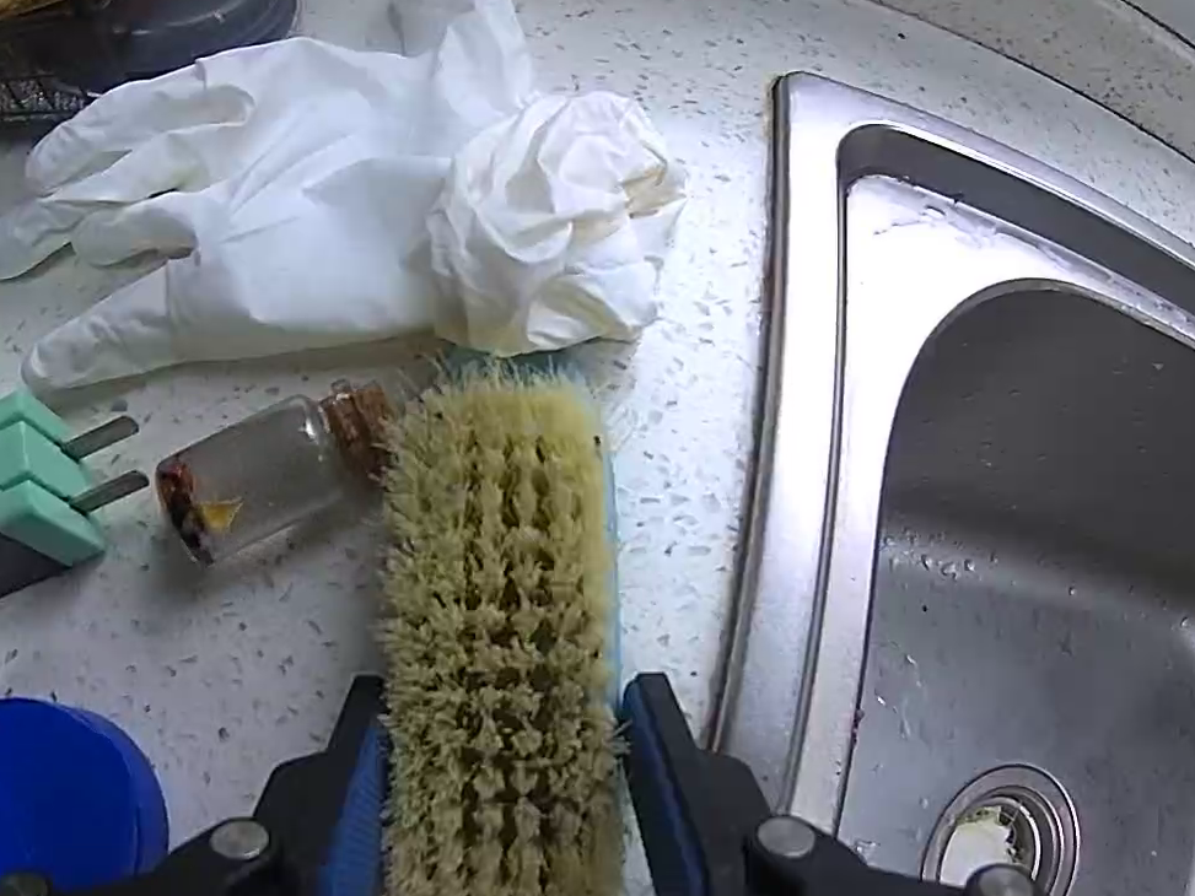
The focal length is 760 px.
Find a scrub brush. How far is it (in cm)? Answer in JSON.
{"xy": [501, 827], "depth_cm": 8.8}
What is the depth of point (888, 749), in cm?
28.2
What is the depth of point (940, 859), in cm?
27.3
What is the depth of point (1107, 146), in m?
0.169
